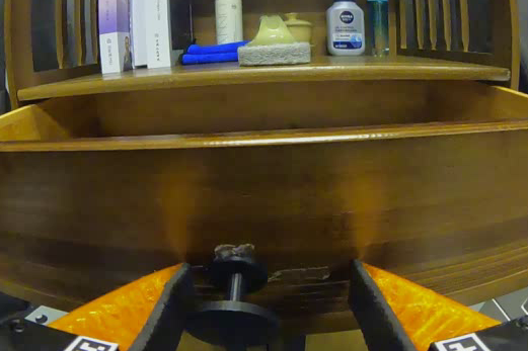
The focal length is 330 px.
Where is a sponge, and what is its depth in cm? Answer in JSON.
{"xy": [292, 53], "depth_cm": 30.3}
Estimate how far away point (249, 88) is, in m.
0.387
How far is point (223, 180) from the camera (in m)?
0.122
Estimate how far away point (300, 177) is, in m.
0.122
